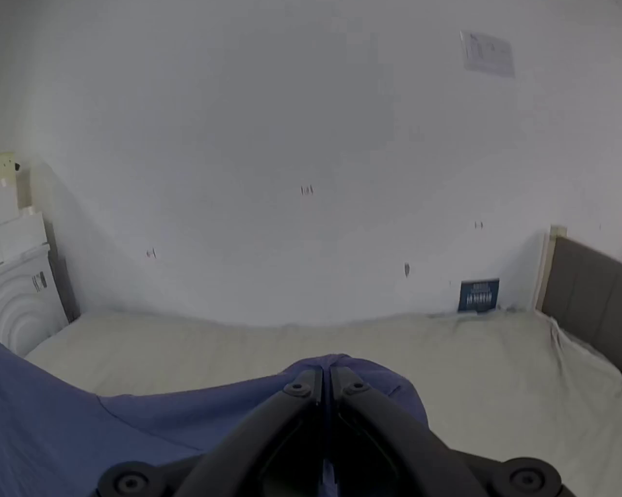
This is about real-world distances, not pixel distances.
The spot at pixel (145,170) lies at a distance from the spot at pixel (411,307) of about 43.6 inches.
The spot at pixel (323,216) lies at a distance from the spot at pixel (310,253) of about 5.3 inches.
The spot at pixel (560,284) lies at a distance from the spot at pixel (221,336) of about 47.8 inches.
The distance between the camera and the spot at pixel (221,336) comes out to 35.2 inches.
The depth of the spot at pixel (323,216) is 35.1 inches.
The distance from the camera to the spot at pixel (145,170) is 35.0 inches.
The z-distance from the camera to the spot at pixel (560,284) is 27.6 inches.
The distance between the camera and the spot at pixel (411,307) comes out to 37.6 inches.
